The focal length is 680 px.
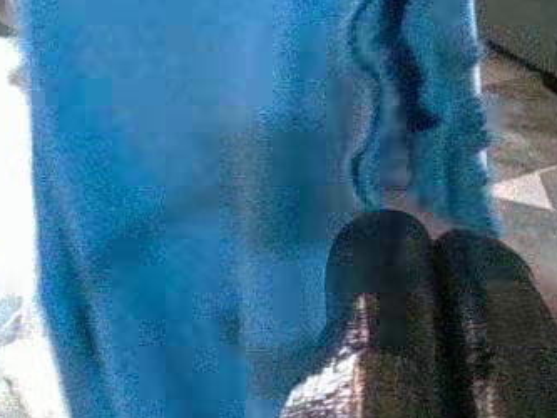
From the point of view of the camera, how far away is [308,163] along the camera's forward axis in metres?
0.121

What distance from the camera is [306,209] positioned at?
125 millimetres

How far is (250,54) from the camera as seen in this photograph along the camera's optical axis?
0.389ft

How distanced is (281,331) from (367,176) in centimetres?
4.0

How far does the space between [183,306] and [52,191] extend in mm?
37

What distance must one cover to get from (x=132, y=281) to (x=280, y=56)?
66 mm

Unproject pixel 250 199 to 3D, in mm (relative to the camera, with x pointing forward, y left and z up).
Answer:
(131, 5, 2)

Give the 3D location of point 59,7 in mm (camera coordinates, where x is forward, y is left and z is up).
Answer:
(131, 40, 37)

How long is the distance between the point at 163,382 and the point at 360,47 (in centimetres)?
9.7

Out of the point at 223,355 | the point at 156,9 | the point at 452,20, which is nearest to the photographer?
the point at 452,20

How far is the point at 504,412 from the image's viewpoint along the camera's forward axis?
5.8 cm

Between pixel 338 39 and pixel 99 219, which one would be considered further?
pixel 99 219

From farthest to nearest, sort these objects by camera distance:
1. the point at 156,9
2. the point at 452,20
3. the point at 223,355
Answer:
the point at 223,355, the point at 156,9, the point at 452,20

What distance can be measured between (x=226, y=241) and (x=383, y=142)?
0.147 ft

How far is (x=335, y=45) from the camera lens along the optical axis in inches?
4.26

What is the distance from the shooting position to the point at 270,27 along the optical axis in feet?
0.375

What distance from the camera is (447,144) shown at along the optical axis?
11.1 centimetres

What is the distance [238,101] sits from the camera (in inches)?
4.87

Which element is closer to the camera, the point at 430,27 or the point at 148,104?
the point at 430,27

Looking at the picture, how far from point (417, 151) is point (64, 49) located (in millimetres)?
70

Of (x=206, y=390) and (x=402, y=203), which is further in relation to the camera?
(x=206, y=390)

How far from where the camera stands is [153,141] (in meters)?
0.135

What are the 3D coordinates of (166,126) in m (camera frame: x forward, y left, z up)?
(0.133, 0.021, 0.016)
